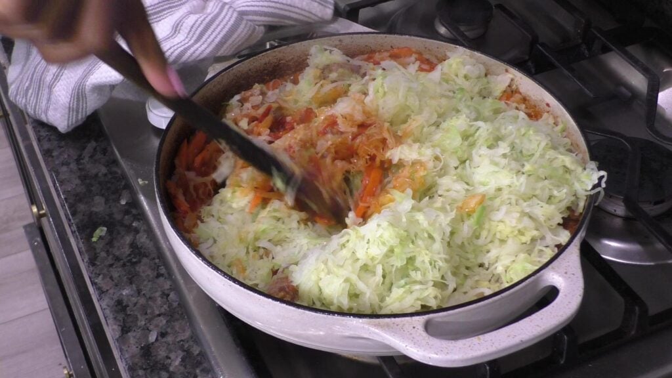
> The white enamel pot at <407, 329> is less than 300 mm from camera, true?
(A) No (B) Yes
A
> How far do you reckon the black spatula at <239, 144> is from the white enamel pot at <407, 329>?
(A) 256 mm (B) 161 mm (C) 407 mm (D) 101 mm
B
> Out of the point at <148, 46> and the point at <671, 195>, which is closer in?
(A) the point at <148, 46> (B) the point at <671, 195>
A
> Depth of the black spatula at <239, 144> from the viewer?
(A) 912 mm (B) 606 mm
B
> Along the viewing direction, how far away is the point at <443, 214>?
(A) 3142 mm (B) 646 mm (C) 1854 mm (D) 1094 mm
B
